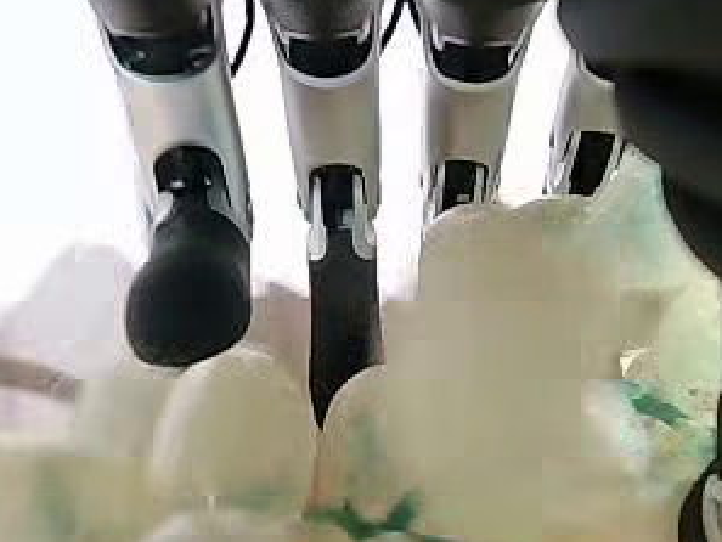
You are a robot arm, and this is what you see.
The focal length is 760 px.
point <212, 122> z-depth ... 114 millimetres
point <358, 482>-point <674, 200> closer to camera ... Point <674, 200>
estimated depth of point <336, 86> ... 123 millimetres
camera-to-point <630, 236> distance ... 120 millimetres
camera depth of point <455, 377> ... 110 millimetres
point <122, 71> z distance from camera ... 108 millimetres
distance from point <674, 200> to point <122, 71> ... 76 millimetres
